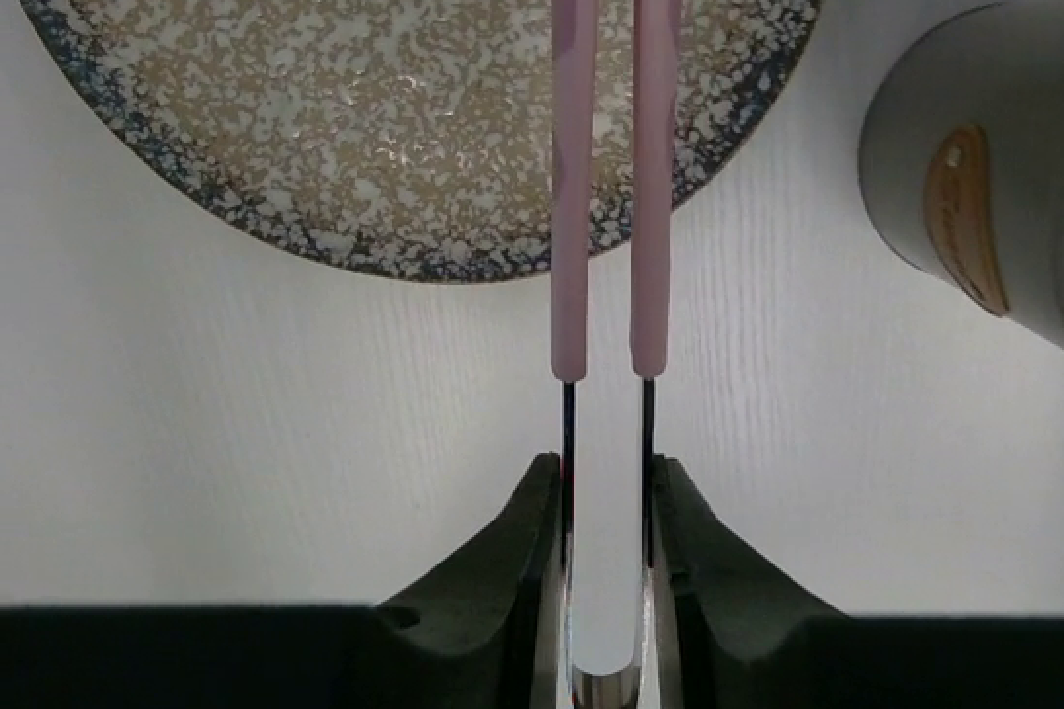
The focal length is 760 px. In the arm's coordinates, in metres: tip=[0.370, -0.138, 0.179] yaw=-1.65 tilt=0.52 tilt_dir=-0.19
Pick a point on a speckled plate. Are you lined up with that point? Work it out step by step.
Speckled plate: pixel (325, 63)
Where the gripper would land: (592, 276)
Gap right in the image ≈ -0.096 m
Gap up in the image ≈ 0.079 m
Image right, in the arm's axes = (cos(yaw), sin(yaw)) = (cos(-1.65), sin(-1.65)) = (-0.079, -0.997)
Image up, in the arm's axes = (-sin(yaw), cos(yaw)) = (0.997, -0.079)
Move = gap right × image right + gap up × image up = -0.096 × (-0.079, -0.997) + 0.079 × (0.997, -0.079) = (0.086, 0.089) m
New position = tip + move = (0.370, -0.138) + (0.086, 0.089) = (0.456, -0.049) m
Distance to move = √(0.086² + 0.089²) = 0.124 m
Lined up (within 0.02 m)? 0.124 ≥ 0.02, so no
